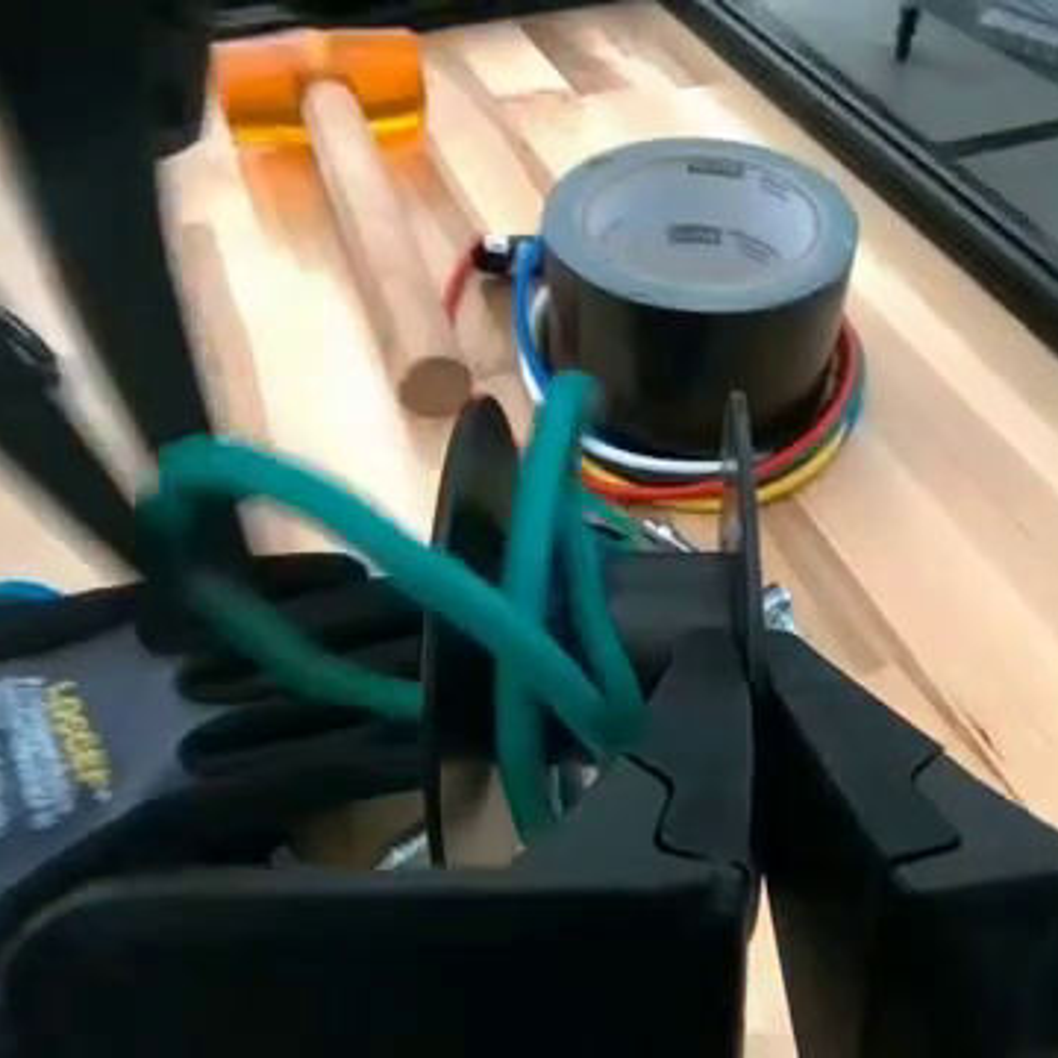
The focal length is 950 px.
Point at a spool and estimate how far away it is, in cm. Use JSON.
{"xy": [700, 233], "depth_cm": 32.4}
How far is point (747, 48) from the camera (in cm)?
55.4
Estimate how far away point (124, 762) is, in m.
0.223
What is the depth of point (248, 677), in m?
0.245
